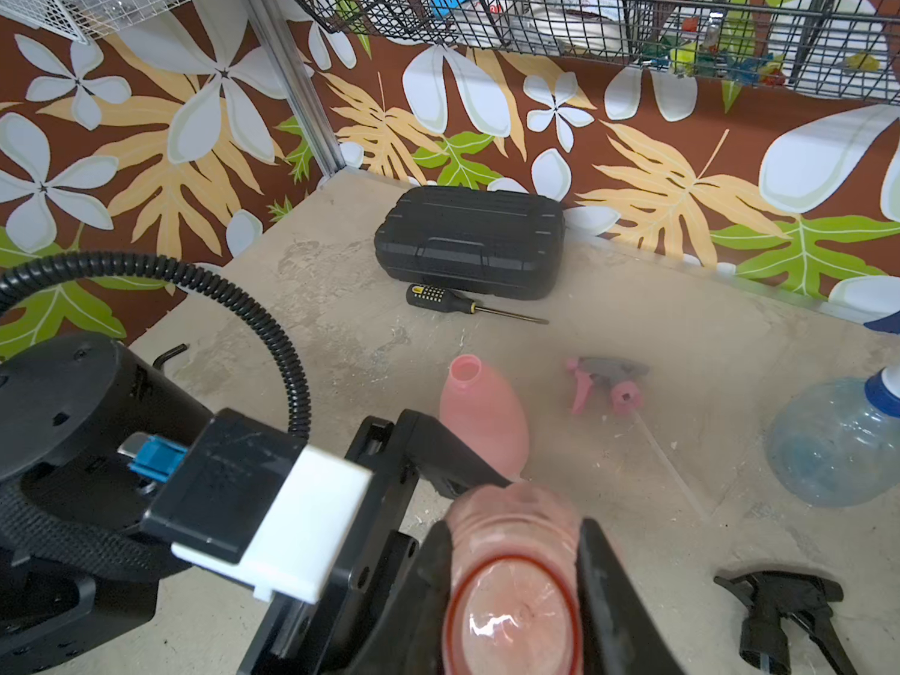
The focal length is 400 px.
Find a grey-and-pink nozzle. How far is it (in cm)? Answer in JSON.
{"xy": [617, 369], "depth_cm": 44.8}
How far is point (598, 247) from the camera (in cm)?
58.8
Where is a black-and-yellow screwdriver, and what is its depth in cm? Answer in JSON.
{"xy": [435, 296], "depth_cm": 52.8}
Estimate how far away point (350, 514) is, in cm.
11.3
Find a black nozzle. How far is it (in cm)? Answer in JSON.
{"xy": [773, 613], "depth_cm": 30.9}
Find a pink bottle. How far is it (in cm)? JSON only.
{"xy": [486, 416], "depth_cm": 33.5}
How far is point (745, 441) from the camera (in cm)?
40.6
